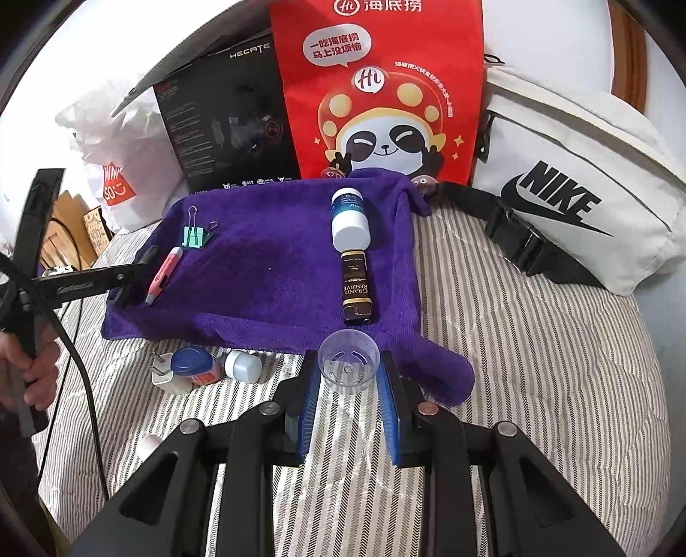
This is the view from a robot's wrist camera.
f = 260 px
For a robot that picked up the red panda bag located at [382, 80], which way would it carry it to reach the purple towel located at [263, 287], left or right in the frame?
Left
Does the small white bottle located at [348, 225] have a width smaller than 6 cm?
Yes
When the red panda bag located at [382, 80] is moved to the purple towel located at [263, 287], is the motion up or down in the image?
Down
